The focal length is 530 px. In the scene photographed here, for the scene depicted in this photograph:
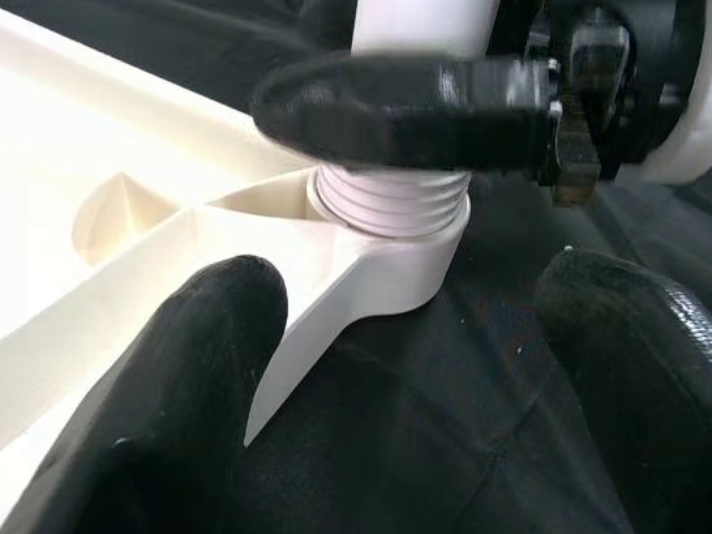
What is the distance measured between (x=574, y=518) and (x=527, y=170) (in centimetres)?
9.6

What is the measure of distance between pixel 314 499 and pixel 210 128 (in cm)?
12.4

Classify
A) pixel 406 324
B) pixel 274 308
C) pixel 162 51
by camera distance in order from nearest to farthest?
1. pixel 274 308
2. pixel 406 324
3. pixel 162 51

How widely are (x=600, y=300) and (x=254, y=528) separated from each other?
4.13 inches

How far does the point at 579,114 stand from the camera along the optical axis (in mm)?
104

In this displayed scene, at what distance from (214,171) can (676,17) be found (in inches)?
5.70

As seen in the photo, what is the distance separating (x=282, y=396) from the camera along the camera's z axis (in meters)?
0.154

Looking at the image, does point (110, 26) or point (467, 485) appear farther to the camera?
point (110, 26)

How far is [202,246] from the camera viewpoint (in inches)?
6.07

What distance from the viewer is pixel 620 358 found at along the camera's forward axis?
7.3 cm

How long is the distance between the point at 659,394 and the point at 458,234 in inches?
4.14

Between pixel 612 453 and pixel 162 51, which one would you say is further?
pixel 162 51

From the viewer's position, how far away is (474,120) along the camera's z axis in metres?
0.102

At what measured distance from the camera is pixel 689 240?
0.736ft

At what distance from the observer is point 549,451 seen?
0.155m

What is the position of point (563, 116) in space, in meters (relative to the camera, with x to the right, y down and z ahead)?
(0.042, -0.030, 0.104)

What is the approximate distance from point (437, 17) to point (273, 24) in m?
0.238

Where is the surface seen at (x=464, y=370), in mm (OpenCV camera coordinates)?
(36, 34, 174)

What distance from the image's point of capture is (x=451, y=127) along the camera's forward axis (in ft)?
0.339

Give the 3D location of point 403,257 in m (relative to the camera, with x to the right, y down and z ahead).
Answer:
(0.014, -0.003, 0.159)

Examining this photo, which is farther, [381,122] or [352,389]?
[352,389]

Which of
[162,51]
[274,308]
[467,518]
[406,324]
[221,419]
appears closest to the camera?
[221,419]

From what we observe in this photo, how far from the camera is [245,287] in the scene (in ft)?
0.276
